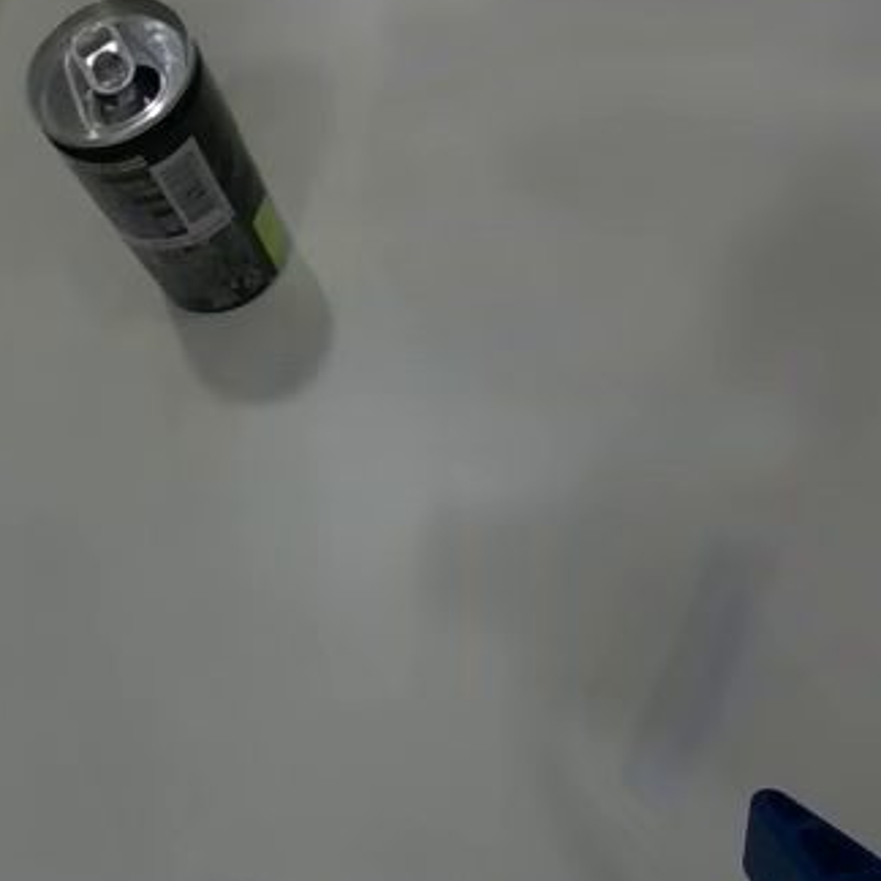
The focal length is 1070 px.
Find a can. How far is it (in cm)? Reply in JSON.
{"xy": [131, 104], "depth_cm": 30.6}
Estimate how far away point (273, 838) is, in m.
0.336
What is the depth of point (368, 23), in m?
0.422
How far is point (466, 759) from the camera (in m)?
0.331
